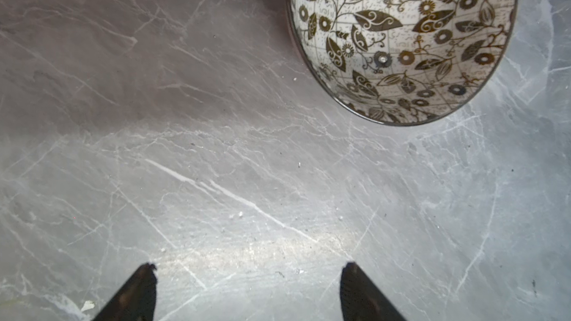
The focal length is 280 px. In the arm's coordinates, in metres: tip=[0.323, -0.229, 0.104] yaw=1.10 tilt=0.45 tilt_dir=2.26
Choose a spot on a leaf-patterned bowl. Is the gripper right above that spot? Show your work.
Leaf-patterned bowl: at (402, 1)
Spot straight below the gripper: (224, 195)
Error right in the picture ≈ 0.110 m
Error up in the picture ≈ 0.113 m
Picture right, in the arm's axes = (cos(yaw), sin(yaw)) = (cos(1.10), sin(1.10)) = (0.454, 0.891)
Picture up, in the arm's axes = (-sin(yaw), cos(yaw)) = (-0.891, 0.454)
Move = error right * picture right + error up * picture up = 0.110 * (0.454, 0.891) + 0.113 * (-0.891, 0.454) = (-0.051, 0.149) m
Target = tip + move = (0.323, -0.229) + (-0.051, 0.149) = (0.272, -0.080) m
Distance to move = sqrt((-0.051)^2 + 0.149^2) = 0.157 m
Lined up (within 0.02 m)? 0.157 >= 0.02, so no
